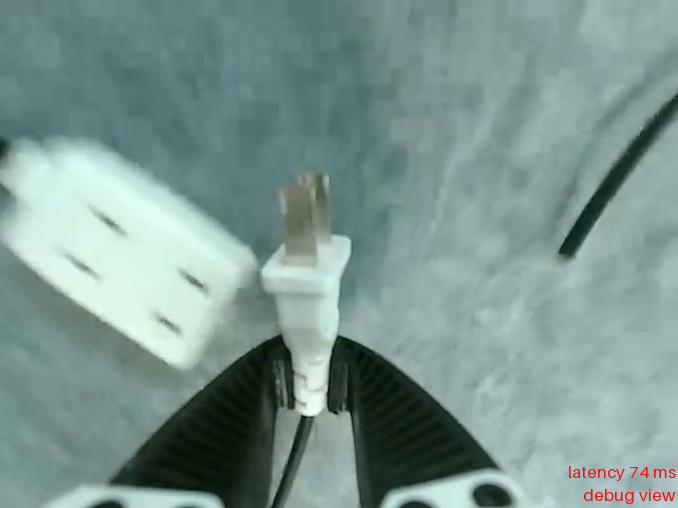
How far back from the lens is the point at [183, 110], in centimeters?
Roughly 11.4 cm.
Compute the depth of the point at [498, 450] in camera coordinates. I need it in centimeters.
The point at [498, 450] sits about 14.3 cm away.
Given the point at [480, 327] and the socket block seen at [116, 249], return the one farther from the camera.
Looks like the point at [480, 327].
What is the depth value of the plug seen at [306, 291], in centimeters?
9.8 cm from the camera.
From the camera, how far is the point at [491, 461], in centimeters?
The point at [491, 461] sits about 8.2 cm away.
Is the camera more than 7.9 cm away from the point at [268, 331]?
Yes
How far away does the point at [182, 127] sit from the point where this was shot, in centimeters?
Approximately 11.5 cm.
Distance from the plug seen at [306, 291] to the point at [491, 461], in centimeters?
Roughly 4.6 cm.
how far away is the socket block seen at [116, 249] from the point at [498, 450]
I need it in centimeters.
Around 11.9 cm.
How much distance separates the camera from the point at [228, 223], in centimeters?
Somewhere near 12.2 cm.
